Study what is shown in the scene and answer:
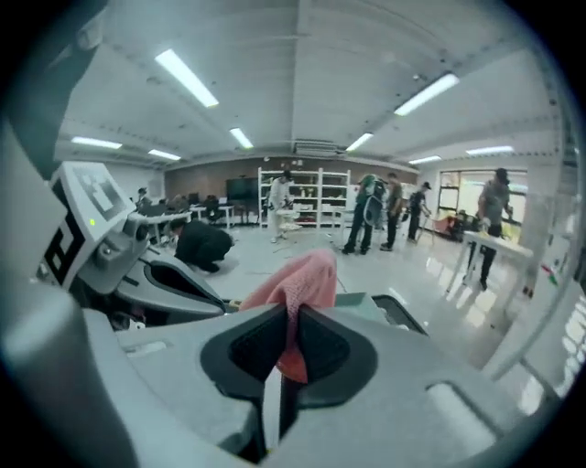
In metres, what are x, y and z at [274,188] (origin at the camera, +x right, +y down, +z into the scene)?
(-0.422, -0.924, 2.635)

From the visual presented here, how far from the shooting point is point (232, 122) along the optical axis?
2506 millimetres

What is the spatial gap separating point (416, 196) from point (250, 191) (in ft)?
16.231

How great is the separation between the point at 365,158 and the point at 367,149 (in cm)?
39.0

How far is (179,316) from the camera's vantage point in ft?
0.275

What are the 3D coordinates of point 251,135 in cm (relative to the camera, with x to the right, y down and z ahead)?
(-121.5, -274.3, 320.6)

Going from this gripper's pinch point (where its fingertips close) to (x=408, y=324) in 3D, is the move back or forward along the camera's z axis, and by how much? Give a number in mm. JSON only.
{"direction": "forward", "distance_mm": 172}

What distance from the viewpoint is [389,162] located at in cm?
416.1

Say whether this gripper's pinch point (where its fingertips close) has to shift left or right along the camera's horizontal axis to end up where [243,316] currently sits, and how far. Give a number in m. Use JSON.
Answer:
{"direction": "left", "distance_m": 0.025}

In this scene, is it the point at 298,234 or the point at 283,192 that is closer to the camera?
the point at 283,192

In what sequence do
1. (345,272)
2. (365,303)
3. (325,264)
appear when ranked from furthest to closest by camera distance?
1. (345,272)
2. (365,303)
3. (325,264)

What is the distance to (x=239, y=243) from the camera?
2936 millimetres

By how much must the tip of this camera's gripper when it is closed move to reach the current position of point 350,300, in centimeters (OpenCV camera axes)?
(17.3, 14.6, 27.2)

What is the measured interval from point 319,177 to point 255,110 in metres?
2.700

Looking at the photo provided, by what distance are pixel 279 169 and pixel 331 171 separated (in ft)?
5.721

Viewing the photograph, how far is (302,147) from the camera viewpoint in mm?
3852

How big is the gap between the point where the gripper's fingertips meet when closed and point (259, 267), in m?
1.975

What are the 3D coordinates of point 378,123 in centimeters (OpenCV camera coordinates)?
(192.4, -258.1, 237.0)

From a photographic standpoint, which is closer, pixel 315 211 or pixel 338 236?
pixel 338 236

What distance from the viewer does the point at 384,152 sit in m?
3.861

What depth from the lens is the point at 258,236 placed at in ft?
11.397

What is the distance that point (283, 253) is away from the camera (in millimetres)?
2464

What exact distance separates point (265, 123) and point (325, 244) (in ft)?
10.474

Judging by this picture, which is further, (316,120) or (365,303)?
(316,120)

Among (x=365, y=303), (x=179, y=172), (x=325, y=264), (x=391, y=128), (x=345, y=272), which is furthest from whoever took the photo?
(x=179, y=172)

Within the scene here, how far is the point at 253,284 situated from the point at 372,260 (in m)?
1.947

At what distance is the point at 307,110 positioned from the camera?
2.246m
